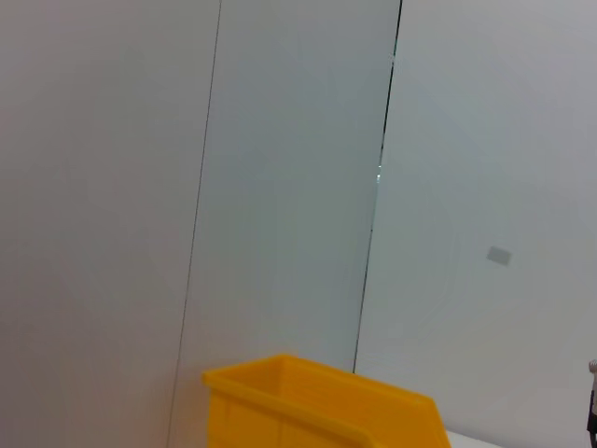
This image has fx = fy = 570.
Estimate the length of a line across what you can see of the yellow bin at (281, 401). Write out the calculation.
True span ≈ 21.7 cm
Edge pixels: (210, 401), (433, 401)
Span in the image = 433 - 210 = 223 px
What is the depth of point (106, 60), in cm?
47.7
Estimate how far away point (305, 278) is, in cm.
76.5
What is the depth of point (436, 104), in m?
0.872
